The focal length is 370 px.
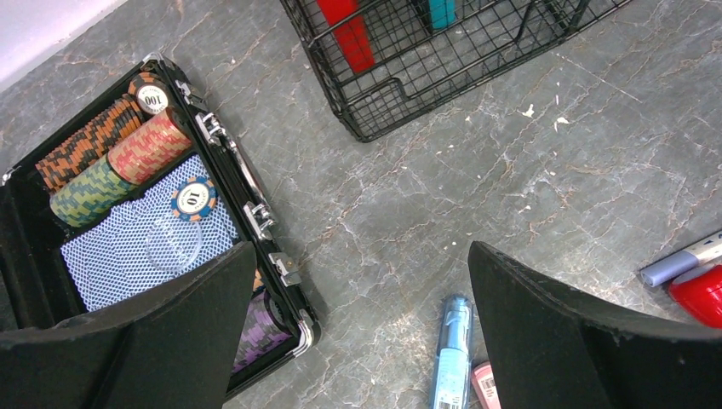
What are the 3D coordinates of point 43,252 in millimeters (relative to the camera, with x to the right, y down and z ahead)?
(-296, 43, 334)

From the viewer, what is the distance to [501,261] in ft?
0.39

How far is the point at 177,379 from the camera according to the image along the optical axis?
3.44 inches

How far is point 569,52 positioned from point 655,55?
5.9 centimetres

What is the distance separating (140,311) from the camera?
81mm

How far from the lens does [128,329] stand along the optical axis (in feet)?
0.23

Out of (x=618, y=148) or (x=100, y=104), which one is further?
(x=100, y=104)

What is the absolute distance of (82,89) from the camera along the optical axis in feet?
1.32

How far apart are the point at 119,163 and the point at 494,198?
0.31m

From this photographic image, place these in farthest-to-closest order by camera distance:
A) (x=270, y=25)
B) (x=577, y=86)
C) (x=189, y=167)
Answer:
(x=270, y=25) > (x=189, y=167) > (x=577, y=86)

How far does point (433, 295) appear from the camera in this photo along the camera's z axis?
279mm

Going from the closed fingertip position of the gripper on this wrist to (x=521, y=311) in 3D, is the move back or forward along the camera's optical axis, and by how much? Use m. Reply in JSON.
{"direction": "back", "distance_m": 0.049}

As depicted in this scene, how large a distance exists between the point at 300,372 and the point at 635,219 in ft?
0.90

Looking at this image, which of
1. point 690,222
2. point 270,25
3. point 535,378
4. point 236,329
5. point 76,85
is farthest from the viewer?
point 76,85

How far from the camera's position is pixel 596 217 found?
0.26 m

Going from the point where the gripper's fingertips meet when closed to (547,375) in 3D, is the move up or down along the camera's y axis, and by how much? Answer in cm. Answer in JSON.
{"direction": "down", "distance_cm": 2.1}

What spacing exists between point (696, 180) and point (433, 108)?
0.19 metres

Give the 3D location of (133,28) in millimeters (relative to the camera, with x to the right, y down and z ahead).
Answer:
(-256, -194, 400)

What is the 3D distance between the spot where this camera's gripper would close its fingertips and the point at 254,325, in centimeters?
14.9

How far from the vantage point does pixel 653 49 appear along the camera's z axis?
10.74 inches

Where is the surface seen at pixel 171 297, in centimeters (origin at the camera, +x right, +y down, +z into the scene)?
(-4.8, 2.2, 8.9)

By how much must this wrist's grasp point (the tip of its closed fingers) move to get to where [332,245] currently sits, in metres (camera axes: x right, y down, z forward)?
(-0.026, 0.014, 0.155)

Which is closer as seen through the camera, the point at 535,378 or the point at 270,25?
the point at 535,378

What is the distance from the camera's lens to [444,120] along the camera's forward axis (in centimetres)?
30.1

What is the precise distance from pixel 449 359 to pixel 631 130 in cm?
21.2

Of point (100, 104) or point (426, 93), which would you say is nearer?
point (426, 93)

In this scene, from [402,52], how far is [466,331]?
0.23 metres
